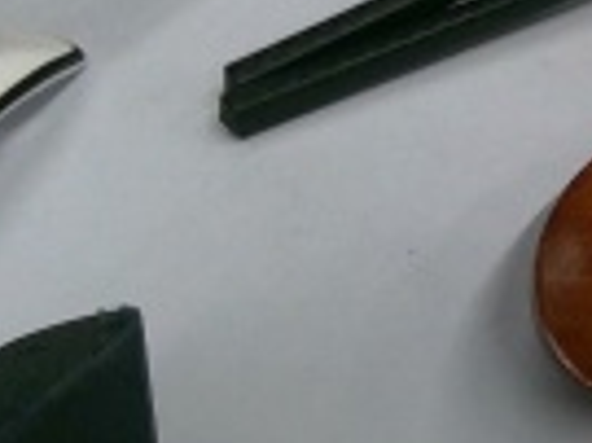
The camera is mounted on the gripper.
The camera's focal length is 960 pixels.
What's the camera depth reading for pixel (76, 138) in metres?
0.172m

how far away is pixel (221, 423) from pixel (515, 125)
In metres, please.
0.074m

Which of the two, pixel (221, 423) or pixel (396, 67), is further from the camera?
pixel (396, 67)

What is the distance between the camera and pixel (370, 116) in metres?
0.171m

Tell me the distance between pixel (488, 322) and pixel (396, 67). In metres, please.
0.056m

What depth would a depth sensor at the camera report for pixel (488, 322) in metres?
0.142m

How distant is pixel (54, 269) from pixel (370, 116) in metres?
0.057m

